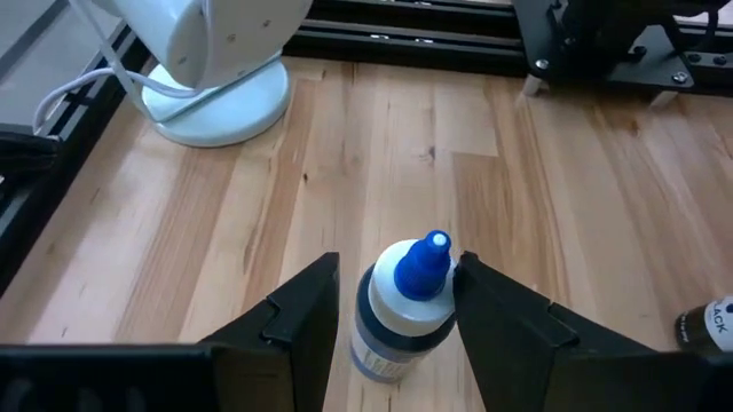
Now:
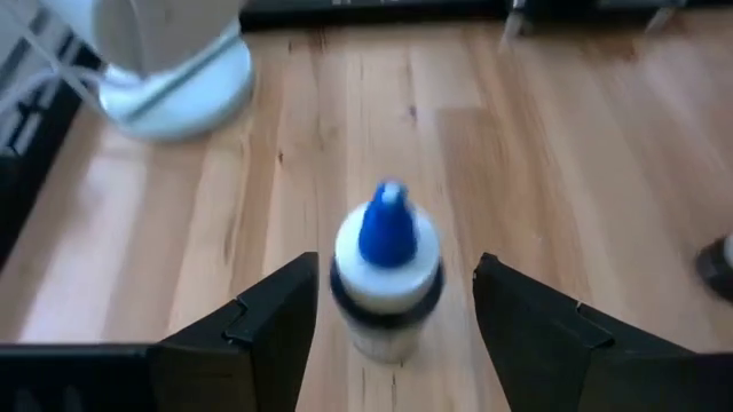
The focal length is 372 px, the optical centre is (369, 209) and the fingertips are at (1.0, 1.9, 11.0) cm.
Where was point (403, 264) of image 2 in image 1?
[429, 298]
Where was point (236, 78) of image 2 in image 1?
[272, 97]
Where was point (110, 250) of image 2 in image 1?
[135, 241]
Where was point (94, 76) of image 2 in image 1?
[142, 76]
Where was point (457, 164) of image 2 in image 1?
[468, 205]
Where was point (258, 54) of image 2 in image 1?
[294, 77]
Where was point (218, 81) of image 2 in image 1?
[254, 97]
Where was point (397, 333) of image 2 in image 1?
[405, 355]
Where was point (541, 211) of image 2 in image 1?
[539, 259]
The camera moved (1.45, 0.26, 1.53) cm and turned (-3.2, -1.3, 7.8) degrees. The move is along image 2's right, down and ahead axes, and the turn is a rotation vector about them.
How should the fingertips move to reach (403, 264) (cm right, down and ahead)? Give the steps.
In image 1: (429, 298)
Lens distortion: small
With the camera's turn undone = (429, 298) rotated by (3.2, 1.3, -7.8) degrees = (447, 267)
Parallax in x = 447 - 403 = 44 px
Pixels from centre = 447 - 369 = 78 px
Depth = (focal length * move right - pixels from centre * move ahead) / parallax = (372 * 1.45 - 78 * 1.53) / 44 = (539.4 - 119.34) / 44 = 420.06 / 44 = 9.5 cm
Right of the camera = (x - centre x) * depth / focal length = (403 - 369) * 9.5 / 372 = 0.9 cm
Down from the camera = (y - centre y) * depth / focal length = (264 - 209) * 9.5 / 372 = 1.4 cm
From the fingertips = (right, down, depth) - fingertips = (0.9, 1.4, 9.5) - (1.0, 1.9, 11.0) = (-0.1, -0.5, -1.5) cm
Would the fingertips close on that exact spot? yes
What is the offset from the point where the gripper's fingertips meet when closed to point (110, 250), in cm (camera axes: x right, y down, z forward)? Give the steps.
In image 1: (135, 241)
Lens distortion: small
With the camera's turn undone = (135, 241) rotated by (3.2, 1.3, -7.8) degrees = (153, 250)
Parallax in x = 153 - 110 = 43 px
Pixels from centre = 153 - 369 = -216 px
Depth = (focal length * move right - pixels from centre * move ahead) / parallax = (372 * 1.45 - (-216) * 1.53) / 43 = (539.4 - (-330.48)) / 43 = 869.88 / 43 = 20.2 cm
Right of the camera = (x - centre x) * depth / focal length = (110 - 369) * 20.2 / 372 = -14.1 cm
Down from the camera = (y - centre y) * depth / focal length = (250 - 209) * 20.2 / 372 = 2.2 cm
From the fingertips = (right, down, depth) - fingertips = (-14.1, 2.2, 20.2) - (1.0, 1.9, 11.0) = (-15.1, 0.3, 9.2) cm
Would the fingertips close on that exact spot? no
